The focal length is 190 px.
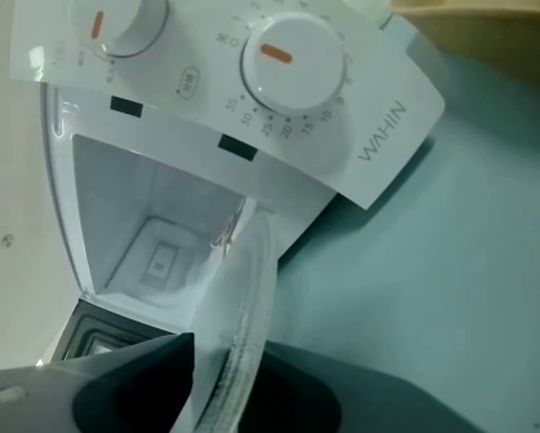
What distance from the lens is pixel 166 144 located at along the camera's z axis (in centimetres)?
11.9

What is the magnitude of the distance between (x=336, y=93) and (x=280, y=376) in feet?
0.379

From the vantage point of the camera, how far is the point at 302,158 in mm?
103

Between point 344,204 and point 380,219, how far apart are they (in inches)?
1.67

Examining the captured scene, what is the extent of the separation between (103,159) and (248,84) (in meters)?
0.177

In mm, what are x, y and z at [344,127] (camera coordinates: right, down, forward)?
(36, -42, 94)

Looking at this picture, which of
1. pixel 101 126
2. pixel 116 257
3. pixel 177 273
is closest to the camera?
pixel 101 126

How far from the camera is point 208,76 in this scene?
0.076 metres

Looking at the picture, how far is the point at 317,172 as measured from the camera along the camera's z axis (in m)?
0.108

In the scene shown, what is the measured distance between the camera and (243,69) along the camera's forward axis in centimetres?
7.4

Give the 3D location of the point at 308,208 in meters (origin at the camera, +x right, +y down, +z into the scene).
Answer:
(0.029, -0.006, 0.157)

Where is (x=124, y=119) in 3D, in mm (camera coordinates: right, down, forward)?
(-91, -69, 104)

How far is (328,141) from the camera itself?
98 mm

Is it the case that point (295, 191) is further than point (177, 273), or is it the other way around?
point (177, 273)

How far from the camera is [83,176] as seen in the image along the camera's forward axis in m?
0.129

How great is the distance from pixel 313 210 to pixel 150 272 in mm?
348

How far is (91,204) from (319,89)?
0.227 metres

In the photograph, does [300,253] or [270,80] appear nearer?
[270,80]

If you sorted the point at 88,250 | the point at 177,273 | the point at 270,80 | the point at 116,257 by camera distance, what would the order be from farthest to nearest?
the point at 177,273
the point at 116,257
the point at 88,250
the point at 270,80

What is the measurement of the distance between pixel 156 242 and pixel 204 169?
0.355 m

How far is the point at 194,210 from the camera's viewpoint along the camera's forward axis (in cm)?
43.9

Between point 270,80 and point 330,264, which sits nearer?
point 270,80

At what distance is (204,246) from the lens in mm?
448
